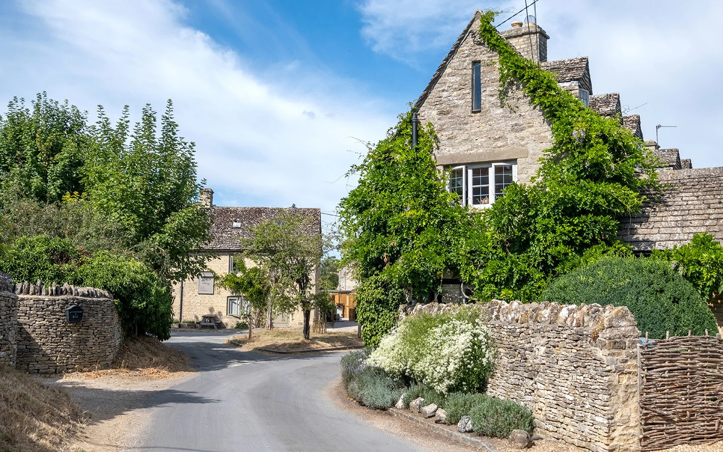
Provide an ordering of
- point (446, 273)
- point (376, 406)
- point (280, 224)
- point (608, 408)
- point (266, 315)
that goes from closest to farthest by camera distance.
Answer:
point (608, 408) < point (376, 406) < point (446, 273) < point (280, 224) < point (266, 315)

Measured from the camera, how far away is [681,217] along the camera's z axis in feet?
43.3

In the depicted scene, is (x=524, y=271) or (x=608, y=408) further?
(x=524, y=271)

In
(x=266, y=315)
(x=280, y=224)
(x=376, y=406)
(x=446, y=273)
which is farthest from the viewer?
(x=266, y=315)

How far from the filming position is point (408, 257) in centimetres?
1558

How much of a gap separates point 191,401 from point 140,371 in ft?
16.5

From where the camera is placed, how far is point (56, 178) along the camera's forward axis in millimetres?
32219

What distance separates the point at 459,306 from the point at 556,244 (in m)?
2.91

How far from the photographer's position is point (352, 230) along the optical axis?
1731 cm

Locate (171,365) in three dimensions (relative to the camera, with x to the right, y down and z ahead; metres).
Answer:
(-6.74, 4.95, 20.08)

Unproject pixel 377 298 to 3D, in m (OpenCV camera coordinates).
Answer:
(0.48, 2.13, 16.58)

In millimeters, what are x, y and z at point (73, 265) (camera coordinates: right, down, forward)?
(-9518, 1301, 18641)

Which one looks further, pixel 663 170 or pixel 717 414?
pixel 663 170

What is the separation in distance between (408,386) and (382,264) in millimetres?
4170

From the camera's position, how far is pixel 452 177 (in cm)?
1706

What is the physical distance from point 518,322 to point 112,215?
17353 mm

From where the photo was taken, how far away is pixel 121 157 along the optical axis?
81.0ft

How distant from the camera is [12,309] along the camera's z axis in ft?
44.2

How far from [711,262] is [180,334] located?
103 feet

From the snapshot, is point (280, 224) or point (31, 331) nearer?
point (31, 331)

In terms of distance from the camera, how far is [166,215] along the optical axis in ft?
77.7

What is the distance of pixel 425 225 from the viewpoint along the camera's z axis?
52.2 ft

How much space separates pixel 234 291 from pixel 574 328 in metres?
23.6
